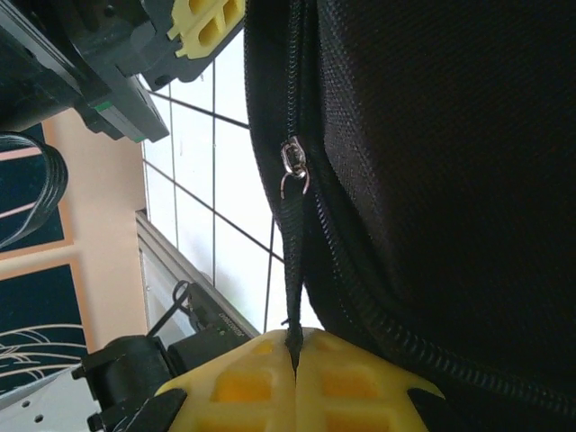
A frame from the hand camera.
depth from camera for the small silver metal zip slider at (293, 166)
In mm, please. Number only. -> 88
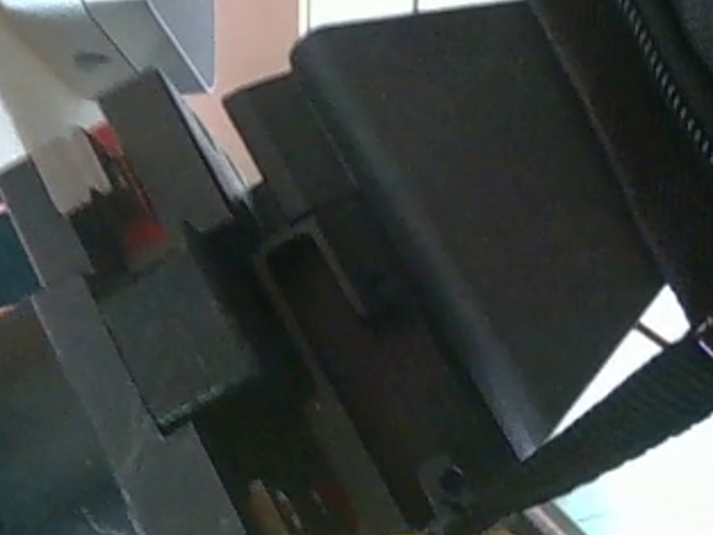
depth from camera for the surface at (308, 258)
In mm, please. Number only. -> 113
